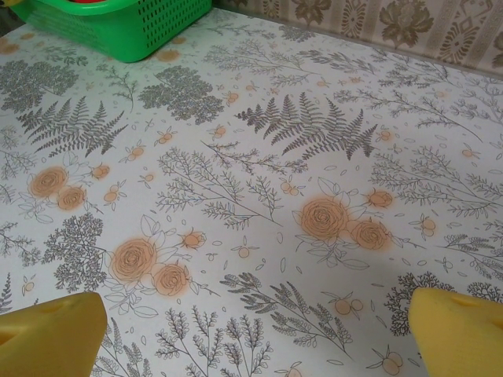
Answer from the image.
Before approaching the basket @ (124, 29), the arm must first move 16.2 cm to the left and 9.1 cm up.
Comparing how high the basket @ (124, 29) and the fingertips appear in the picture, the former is higher.
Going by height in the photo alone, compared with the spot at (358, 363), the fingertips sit higher.
